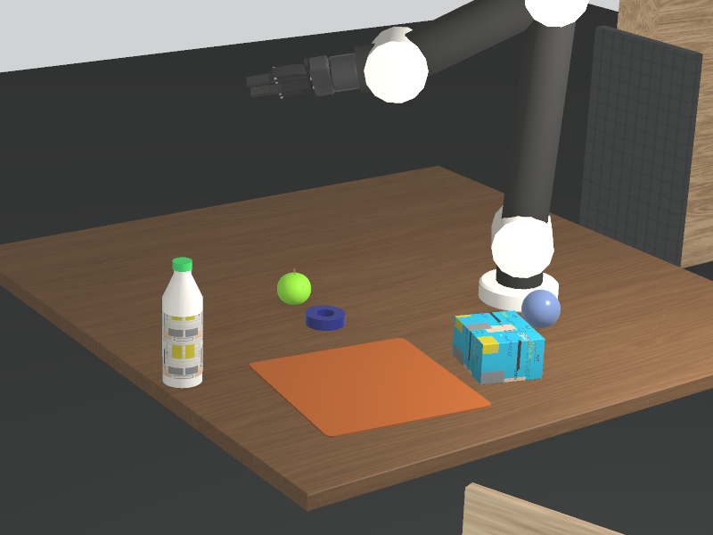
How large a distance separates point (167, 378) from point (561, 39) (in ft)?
2.85

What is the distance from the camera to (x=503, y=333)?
2.75 metres

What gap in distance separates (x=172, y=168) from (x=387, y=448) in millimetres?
3536

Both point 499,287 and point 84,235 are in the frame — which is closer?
point 499,287

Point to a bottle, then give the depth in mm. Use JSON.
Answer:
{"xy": [182, 328], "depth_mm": 2644}

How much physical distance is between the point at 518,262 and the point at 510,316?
0.676 ft

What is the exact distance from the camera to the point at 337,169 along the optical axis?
5.97m

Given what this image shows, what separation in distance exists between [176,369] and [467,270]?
29.40 inches

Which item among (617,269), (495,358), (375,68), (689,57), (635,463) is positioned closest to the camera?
(495,358)

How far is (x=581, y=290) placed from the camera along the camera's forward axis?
10.300ft

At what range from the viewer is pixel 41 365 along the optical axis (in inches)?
170.41

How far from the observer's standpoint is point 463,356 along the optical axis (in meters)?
2.79

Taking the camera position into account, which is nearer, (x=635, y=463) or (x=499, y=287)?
(x=499, y=287)

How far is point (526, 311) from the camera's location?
9.628ft

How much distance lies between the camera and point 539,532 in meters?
1.80

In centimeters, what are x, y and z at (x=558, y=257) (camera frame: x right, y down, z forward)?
(38.6, -2.0, 330.1)

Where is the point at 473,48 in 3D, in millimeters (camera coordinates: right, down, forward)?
(198, -370, 2915)

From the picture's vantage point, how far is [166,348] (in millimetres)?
2667
